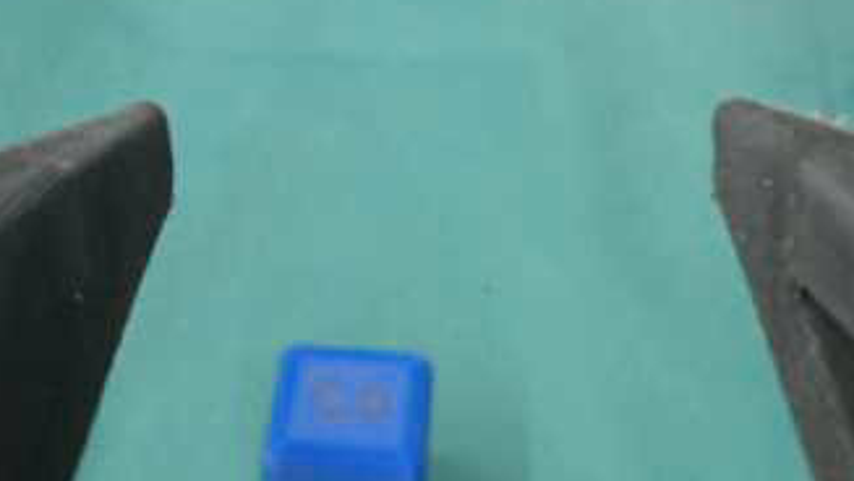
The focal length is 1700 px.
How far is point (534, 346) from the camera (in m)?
0.493
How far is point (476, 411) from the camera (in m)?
0.472
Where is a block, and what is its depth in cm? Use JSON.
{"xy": [346, 450], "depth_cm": 40.4}
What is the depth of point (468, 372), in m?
0.482
